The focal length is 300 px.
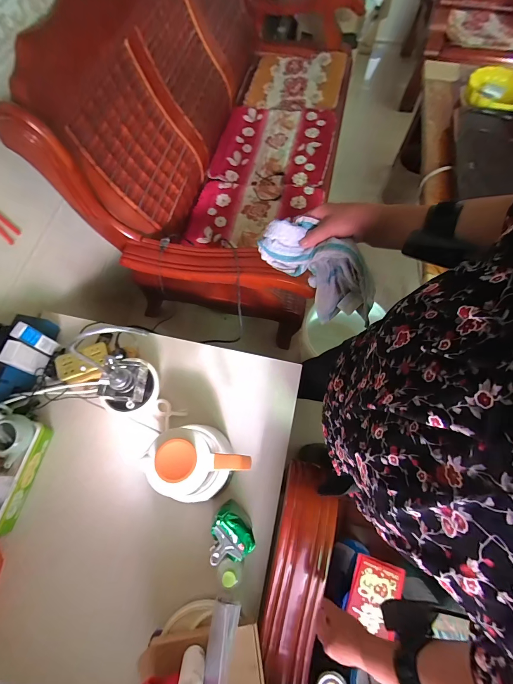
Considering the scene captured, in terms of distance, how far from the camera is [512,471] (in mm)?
178

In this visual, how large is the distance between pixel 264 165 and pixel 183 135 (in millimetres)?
387

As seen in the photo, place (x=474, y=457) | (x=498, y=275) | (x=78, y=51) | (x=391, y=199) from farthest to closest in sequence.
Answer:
(x=391, y=199), (x=78, y=51), (x=498, y=275), (x=474, y=457)

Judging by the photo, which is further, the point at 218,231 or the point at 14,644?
the point at 218,231

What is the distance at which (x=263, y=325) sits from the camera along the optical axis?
129.7 cm

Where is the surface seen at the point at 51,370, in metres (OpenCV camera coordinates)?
(-0.543, 0.076, 0.798)

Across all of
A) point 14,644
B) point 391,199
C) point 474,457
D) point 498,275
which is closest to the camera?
point 474,457

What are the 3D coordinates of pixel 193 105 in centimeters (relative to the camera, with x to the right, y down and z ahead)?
(-24.2, -91.5, 116.7)

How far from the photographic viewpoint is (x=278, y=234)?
0.48m

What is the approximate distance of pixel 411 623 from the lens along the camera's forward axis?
1.293 ft

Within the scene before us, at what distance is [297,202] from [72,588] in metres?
1.39

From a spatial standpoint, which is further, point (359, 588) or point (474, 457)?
point (359, 588)

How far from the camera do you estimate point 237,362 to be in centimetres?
84.2

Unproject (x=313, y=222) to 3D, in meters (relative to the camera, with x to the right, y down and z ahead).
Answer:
(0.091, -0.190, 0.482)

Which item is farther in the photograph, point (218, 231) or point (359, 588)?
point (218, 231)

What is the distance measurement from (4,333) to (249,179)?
3.549ft

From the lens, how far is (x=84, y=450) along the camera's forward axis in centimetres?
81.3

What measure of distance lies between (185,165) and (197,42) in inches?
19.58

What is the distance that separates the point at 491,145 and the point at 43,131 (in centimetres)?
143.0

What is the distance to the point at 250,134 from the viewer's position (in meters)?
1.44

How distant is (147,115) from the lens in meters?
0.99

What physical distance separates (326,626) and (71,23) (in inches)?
54.75

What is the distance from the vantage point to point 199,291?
1.07 meters
